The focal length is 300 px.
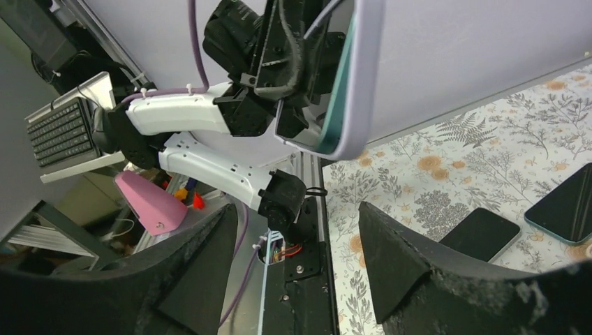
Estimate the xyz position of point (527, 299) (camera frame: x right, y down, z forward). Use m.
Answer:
(0.033, 0.018, 0.043)

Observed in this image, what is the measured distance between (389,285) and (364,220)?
4.0 centimetres

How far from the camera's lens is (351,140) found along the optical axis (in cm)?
12.0

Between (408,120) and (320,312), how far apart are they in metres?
0.544

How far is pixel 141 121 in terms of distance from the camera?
47.1 centimetres

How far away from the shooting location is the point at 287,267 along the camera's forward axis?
0.561 metres

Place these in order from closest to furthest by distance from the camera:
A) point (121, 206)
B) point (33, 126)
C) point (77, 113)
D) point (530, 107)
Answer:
1. point (530, 107)
2. point (77, 113)
3. point (33, 126)
4. point (121, 206)

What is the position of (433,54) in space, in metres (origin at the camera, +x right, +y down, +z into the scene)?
(0.312, -0.269, 0.693)

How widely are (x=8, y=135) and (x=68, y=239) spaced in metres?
0.725

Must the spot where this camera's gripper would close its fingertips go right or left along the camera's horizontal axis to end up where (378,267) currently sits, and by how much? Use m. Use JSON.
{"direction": "right", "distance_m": 0.030}

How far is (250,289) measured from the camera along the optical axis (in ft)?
1.874

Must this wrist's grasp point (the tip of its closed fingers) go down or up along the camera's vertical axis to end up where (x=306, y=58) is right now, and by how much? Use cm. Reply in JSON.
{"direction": "up", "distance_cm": 9.6}

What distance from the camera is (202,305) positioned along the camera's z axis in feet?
0.315

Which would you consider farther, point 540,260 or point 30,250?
point 30,250

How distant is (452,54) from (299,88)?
2.074ft

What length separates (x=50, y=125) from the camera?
0.767 metres

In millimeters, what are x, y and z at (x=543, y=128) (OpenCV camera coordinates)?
(444, -78, 542)

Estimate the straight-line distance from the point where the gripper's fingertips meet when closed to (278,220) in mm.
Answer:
386

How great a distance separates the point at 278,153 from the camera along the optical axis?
866 mm

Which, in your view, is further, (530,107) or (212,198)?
(212,198)

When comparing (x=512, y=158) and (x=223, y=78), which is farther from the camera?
(x=223, y=78)

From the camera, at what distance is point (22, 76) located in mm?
1925

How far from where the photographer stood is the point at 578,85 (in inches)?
22.78

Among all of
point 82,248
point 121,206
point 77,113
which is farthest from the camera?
point 121,206

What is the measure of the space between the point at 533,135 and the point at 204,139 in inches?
29.31

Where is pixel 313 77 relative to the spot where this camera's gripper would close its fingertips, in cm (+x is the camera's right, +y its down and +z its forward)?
(1.1, -8.1, 5.2)

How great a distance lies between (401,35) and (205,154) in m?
0.498
